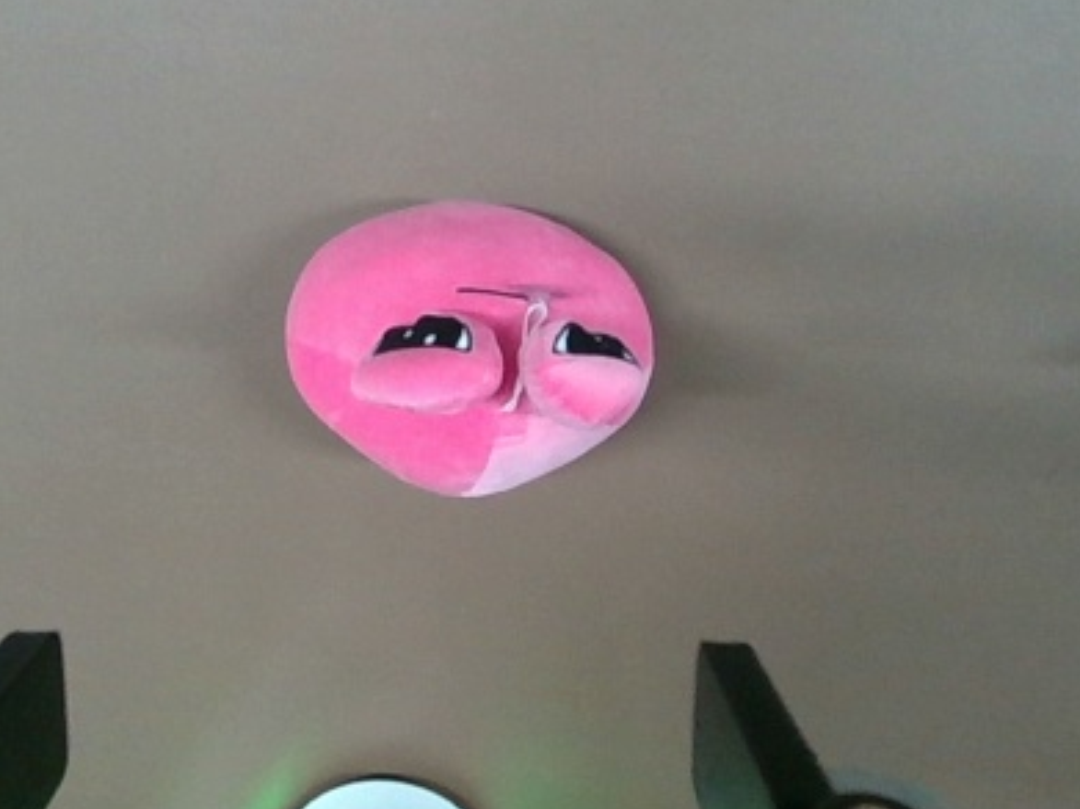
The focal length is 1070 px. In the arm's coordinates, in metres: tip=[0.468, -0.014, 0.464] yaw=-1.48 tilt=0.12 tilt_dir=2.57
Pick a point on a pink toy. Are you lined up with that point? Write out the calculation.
Pink toy: pixel (468, 340)
Spot straight below the gripper: (474, 324)
Offset right in the image ≈ -0.002 m
Offset up in the image ≈ -0.005 m
Image right, in the arm's axes = (cos(yaw), sin(yaw)) = (cos(-1.48), sin(-1.48)) = (0.091, -0.996)
Image up, in the arm's axes = (-sin(yaw), cos(yaw)) = (0.996, 0.091)
Move = offset right × image right + offset up × image up = -0.002 × (0.091, -0.996) + (-0.005) × (0.996, 0.091) = (-0.005, 0.002) m
Goal = tip + move = (0.468, -0.014) + (-0.005, 0.002) = (0.463, -0.012) m
Distance to move = √((-0.005)² + 0.002²) = 0.005 m
Lined up (within 0.02 m)? 0.005 < 0.02, so yes
